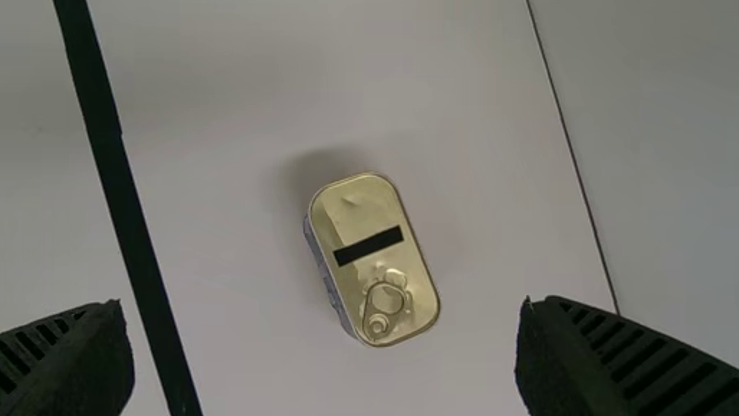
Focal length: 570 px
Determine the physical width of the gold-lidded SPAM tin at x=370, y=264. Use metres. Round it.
0.06
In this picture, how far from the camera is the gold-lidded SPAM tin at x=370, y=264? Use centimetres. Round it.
33
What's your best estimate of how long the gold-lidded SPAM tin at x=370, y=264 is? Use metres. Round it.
0.10
